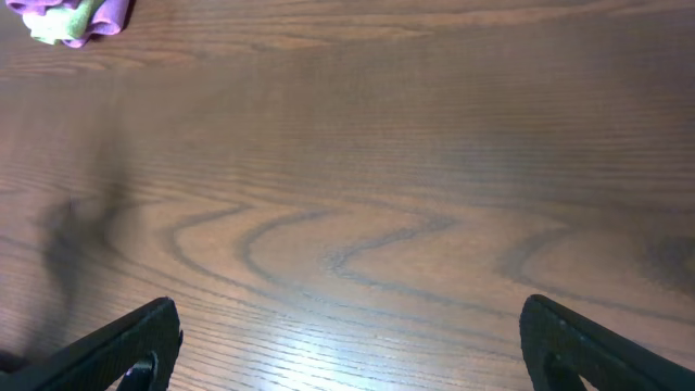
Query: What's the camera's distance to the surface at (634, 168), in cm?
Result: Depth: 25.1 cm.
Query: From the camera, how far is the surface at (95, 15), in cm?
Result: The depth is 47.9 cm.
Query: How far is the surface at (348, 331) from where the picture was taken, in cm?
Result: It's about 28.6 cm away.
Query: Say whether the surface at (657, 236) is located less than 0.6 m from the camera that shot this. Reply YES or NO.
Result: YES
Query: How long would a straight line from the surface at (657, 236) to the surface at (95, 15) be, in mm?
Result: I get 665 mm.
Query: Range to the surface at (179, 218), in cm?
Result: Its depth is about 37.3 cm.
